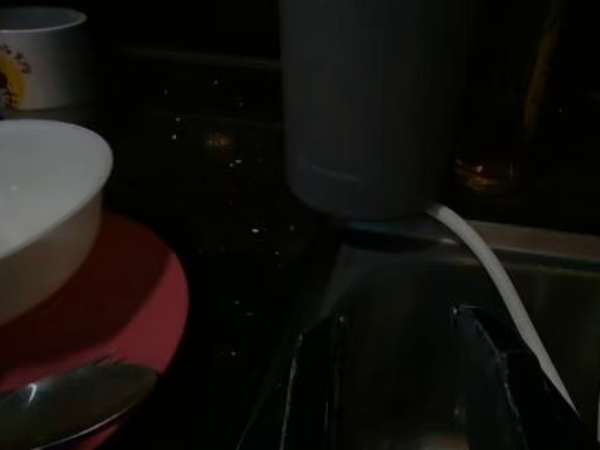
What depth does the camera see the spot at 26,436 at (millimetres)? 198
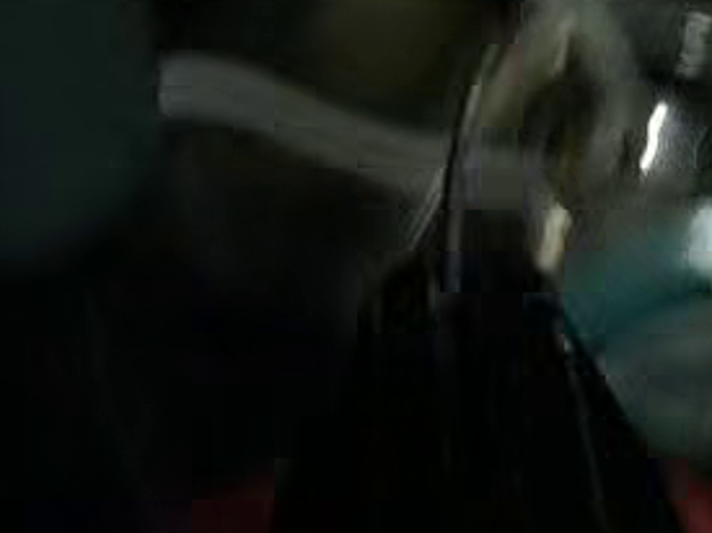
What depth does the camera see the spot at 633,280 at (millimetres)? 469
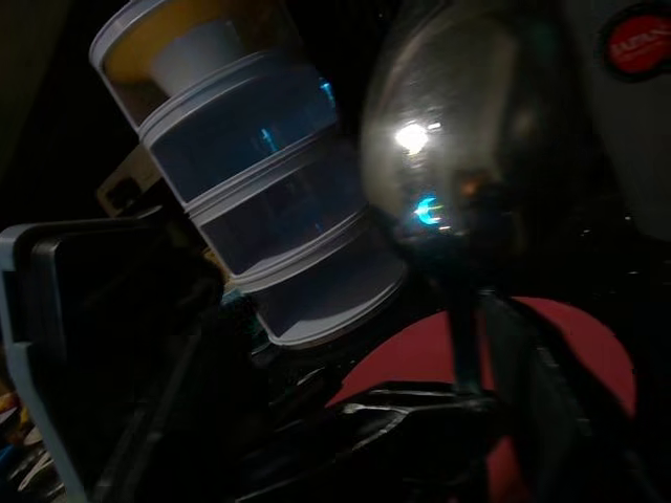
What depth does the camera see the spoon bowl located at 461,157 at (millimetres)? 91
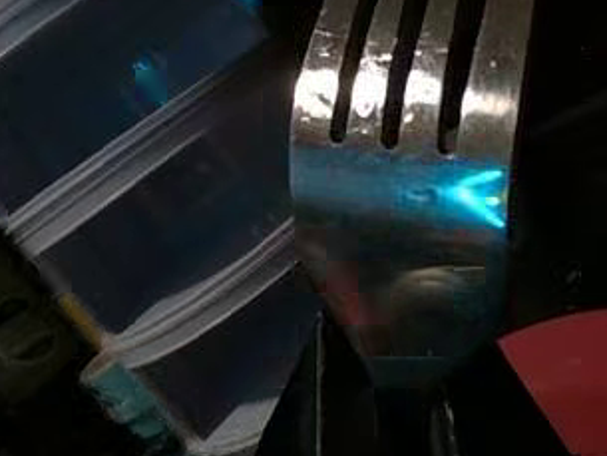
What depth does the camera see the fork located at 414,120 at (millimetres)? 80
